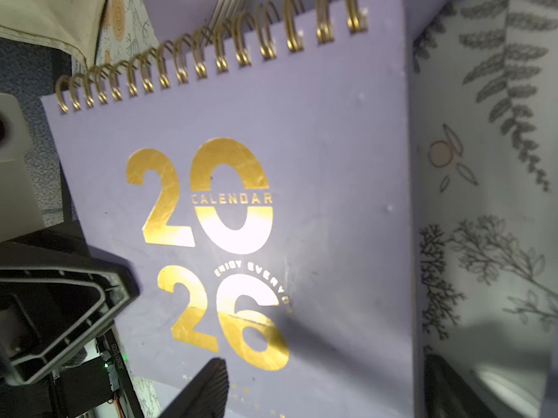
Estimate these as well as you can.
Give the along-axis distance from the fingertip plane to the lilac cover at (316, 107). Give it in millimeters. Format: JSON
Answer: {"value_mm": 14}
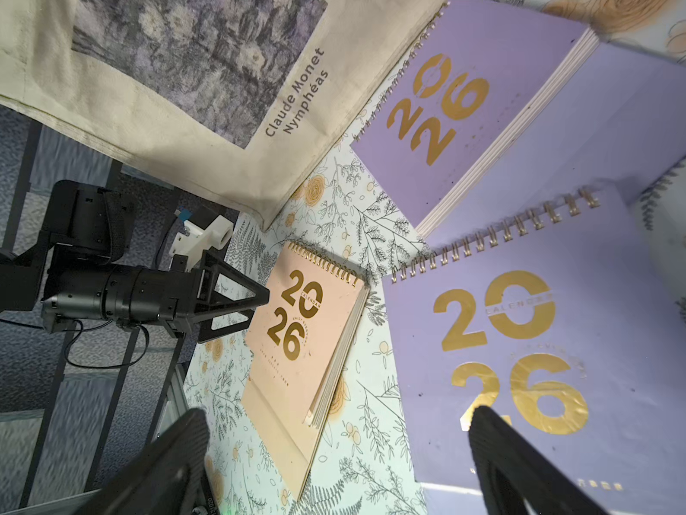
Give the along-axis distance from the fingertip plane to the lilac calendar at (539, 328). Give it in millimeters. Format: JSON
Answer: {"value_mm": 74}
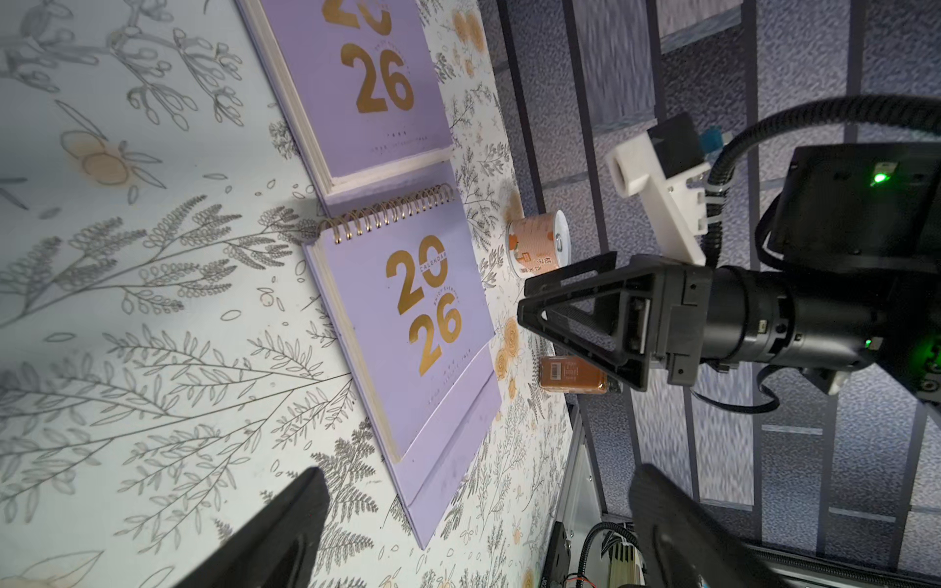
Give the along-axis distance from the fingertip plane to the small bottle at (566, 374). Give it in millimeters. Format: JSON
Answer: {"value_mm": 292}
